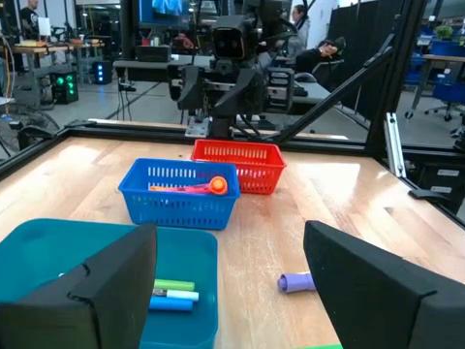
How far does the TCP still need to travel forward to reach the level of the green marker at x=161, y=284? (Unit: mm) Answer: ~146 millimeters
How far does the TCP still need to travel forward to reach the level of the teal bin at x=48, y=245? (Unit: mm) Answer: ~165 millimeters
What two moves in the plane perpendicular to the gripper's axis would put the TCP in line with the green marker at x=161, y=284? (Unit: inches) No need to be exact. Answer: Left 2 inches, down 6 inches
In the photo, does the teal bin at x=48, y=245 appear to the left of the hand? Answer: Yes
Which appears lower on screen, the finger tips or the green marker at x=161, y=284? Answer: The green marker at x=161, y=284
